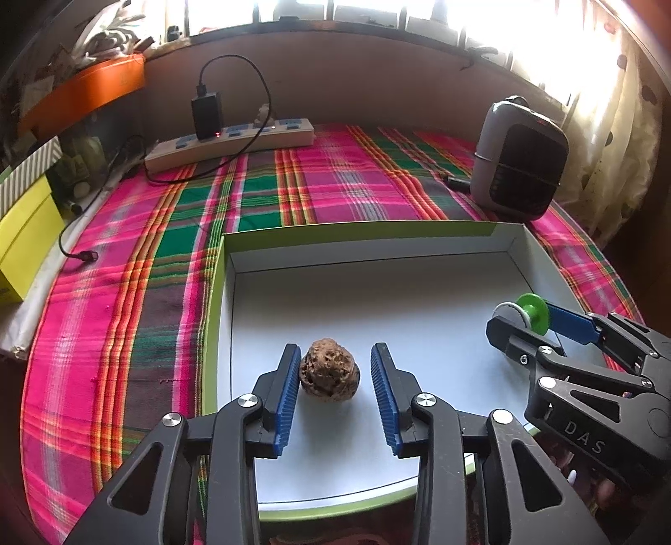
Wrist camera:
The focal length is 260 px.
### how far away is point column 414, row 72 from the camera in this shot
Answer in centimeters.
36.2cm.

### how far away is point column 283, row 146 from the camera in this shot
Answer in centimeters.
31.8cm.

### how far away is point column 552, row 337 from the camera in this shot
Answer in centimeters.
14.8cm.

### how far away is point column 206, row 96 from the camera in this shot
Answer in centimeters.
25.1cm.

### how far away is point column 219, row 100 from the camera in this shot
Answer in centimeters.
27.7cm.

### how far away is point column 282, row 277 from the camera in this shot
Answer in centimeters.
16.8cm.

